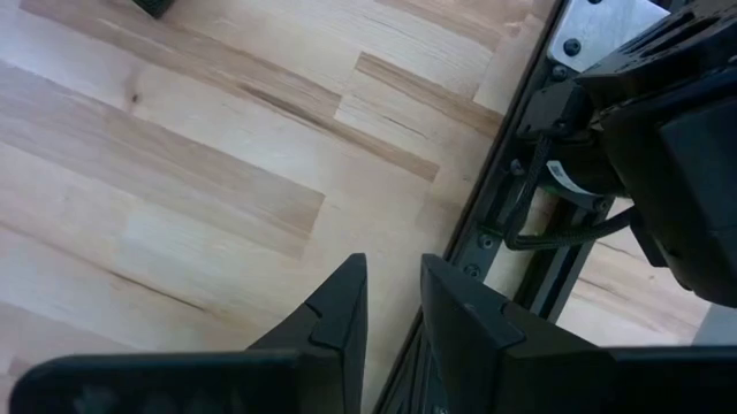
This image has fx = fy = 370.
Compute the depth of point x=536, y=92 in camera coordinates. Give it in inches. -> About 7.4 in from the camera.
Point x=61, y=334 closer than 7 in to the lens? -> no
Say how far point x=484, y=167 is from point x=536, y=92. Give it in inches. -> Looks like 2.3 in.
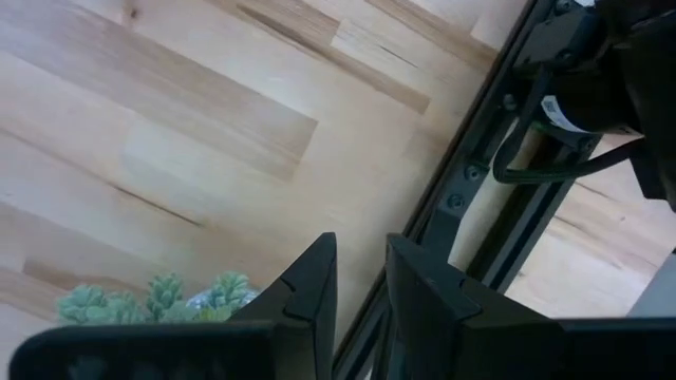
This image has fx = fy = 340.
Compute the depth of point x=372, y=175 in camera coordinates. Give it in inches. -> About 8.9 in from the camera.
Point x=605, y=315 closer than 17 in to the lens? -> yes
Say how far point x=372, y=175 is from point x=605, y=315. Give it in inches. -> Looks like 8.3 in.
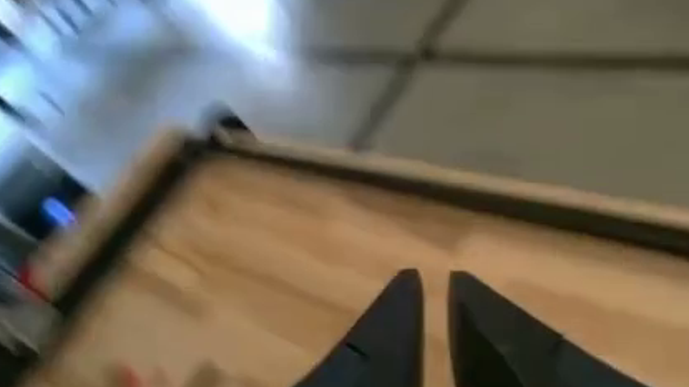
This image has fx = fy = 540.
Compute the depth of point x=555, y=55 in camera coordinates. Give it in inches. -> About 77.8 in from the camera.
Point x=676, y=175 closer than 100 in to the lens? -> yes
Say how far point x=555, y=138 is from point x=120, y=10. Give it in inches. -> Looks like 166.1 in.
